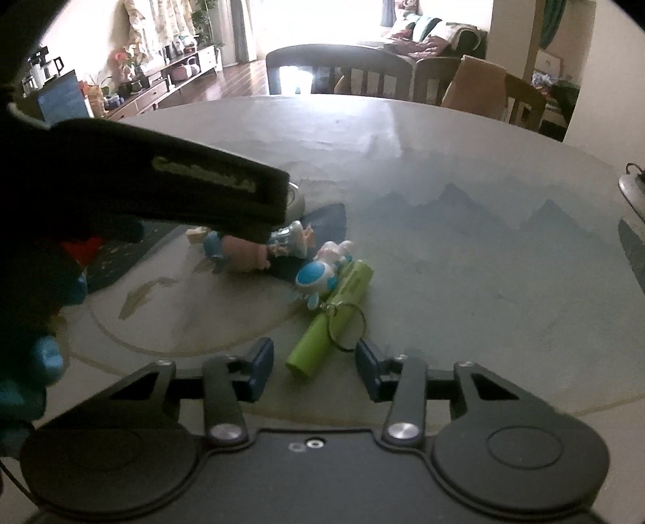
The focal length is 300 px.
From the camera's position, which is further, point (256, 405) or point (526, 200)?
point (526, 200)

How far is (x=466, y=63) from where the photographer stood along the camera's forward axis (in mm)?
644

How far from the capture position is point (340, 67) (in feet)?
2.469

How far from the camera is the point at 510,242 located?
22.3cm

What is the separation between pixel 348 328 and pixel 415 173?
19.1 cm

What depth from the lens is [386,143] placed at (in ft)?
1.063

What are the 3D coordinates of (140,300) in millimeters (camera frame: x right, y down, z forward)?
(-132, 17, 198)

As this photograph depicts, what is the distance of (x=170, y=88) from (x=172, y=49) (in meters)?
0.693

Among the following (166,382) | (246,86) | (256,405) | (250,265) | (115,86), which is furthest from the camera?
(246,86)

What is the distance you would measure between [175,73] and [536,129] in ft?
11.905

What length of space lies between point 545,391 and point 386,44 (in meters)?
2.059

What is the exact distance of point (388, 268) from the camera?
20.9 cm

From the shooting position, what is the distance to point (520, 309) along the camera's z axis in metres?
0.182

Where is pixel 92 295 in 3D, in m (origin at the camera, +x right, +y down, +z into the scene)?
(-0.189, 0.015, 0.202)

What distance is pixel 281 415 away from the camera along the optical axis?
0.150 meters

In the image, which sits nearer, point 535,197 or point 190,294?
point 190,294

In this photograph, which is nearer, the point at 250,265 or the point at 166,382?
the point at 166,382

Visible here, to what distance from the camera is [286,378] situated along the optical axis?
0.163 m

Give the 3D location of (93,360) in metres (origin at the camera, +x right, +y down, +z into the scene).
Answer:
(-0.160, 0.060, 0.166)

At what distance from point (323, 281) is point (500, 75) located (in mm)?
939

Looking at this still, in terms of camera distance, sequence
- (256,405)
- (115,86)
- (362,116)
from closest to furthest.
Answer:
(256,405), (362,116), (115,86)

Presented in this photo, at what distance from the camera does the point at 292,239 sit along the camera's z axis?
0.651 feet

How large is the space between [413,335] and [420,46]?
2029 mm
